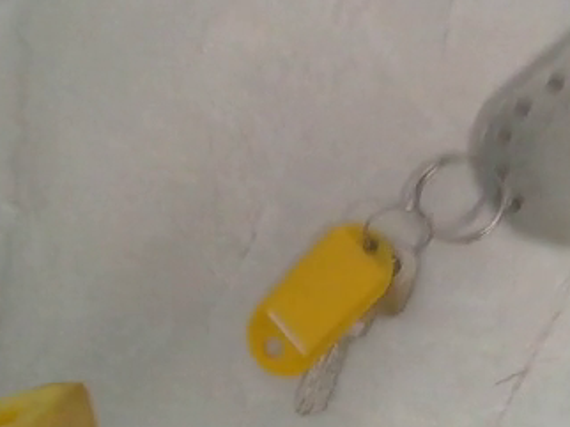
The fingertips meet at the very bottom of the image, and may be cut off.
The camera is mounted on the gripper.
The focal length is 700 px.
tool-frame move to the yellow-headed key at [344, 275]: right 3 mm; down 37 mm; forward 84 mm
